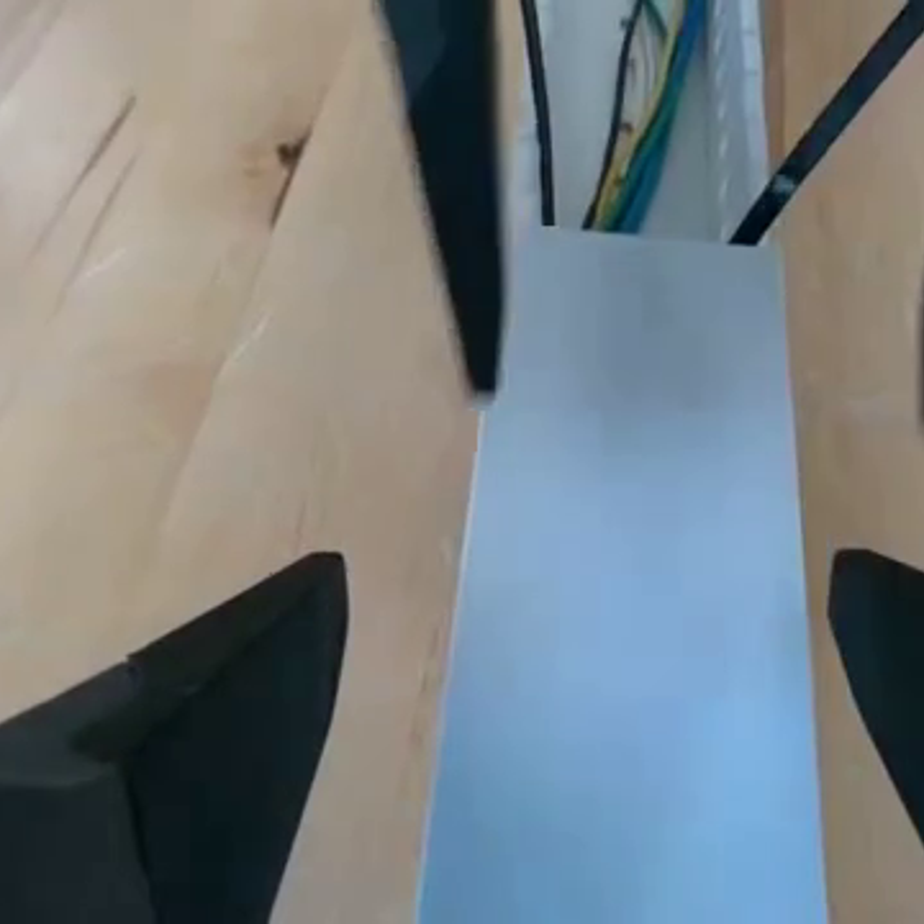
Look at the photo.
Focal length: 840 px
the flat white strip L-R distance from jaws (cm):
0.5 right
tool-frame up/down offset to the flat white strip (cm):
0.6 up
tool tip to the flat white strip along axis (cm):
1.4
